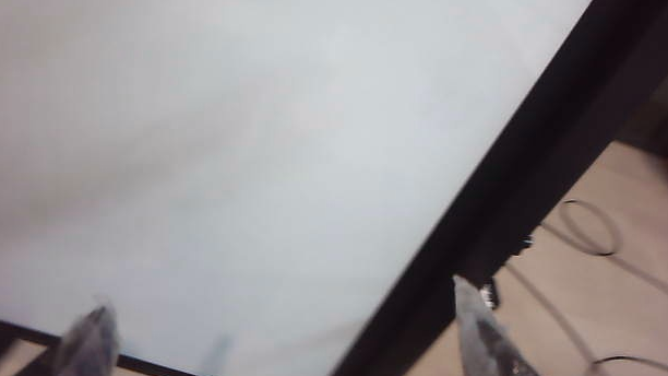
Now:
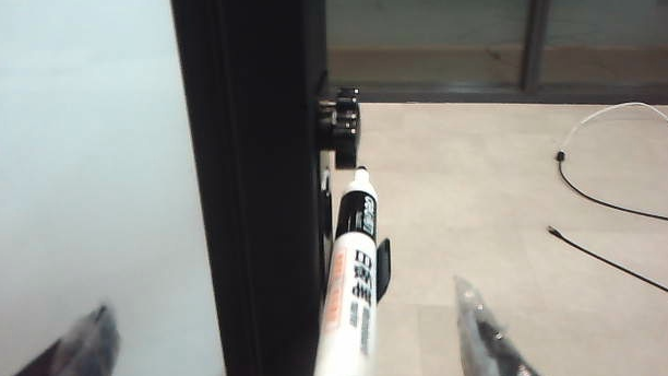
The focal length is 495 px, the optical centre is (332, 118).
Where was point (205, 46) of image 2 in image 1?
[496, 189]
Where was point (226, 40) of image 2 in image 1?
[515, 197]
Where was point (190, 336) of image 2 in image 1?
[366, 298]
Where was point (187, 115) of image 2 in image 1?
[449, 203]
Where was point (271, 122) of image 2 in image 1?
[510, 233]
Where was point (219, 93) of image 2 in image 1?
[491, 211]
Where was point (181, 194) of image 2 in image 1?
[417, 234]
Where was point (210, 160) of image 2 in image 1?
[454, 230]
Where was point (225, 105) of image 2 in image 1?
[491, 218]
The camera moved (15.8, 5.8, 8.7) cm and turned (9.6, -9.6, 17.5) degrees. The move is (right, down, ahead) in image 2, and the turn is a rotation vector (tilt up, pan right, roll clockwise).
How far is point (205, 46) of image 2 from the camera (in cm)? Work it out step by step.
Same point in image 1: (496, 189)
Lens distortion: small
Corrected for the turn = (496, 189) rotated by (-9.6, 9.6, -17.5) degrees = (630, 211)
Parallax in x = 630 - 205 = 425 px
Pixels from centre = 630 - 332 = 298 px
Depth = (focal length · move right - pixels from centre · move ahead) / parallax = (495 · 15.8 - 298 · 8.7) / 425 = (7821 - 2592.6) / 425 = 5228.4 / 425 = 12.3 cm
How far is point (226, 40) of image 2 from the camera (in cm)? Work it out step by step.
Same point in image 1: (515, 197)
Lens distortion: small
Corrected for the turn = (515, 197) rotated by (-9.6, 9.6, -17.5) degrees = (655, 214)
Parallax in x = 655 - 226 = 429 px
Pixels from centre = 655 - 332 = 323 px
Depth = (focal length · move right - pixels from centre · move ahead) / parallax = (495 · 15.8 - 323 · 8.7) / 429 = (7821 - 2810.1) / 429 = 5010.9 / 429 = 11.7 cm
